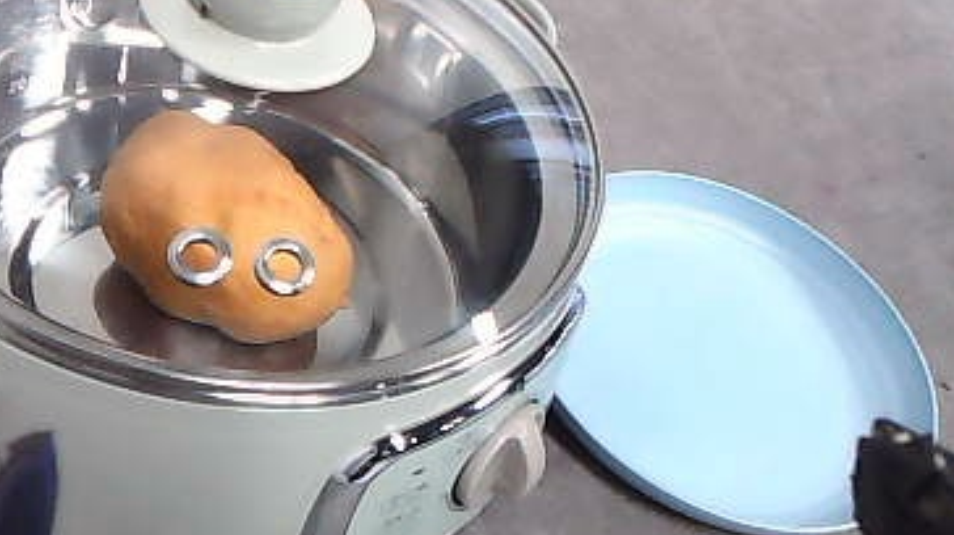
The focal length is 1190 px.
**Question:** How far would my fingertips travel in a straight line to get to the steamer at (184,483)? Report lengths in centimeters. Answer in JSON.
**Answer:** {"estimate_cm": 20.1}

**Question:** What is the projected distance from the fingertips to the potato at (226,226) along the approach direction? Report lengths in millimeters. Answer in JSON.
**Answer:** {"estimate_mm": 245}

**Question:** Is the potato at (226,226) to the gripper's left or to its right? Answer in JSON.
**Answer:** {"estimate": "left"}

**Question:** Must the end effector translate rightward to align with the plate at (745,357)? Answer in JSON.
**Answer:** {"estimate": true}

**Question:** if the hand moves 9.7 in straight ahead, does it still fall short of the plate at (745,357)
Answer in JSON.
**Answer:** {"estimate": true}

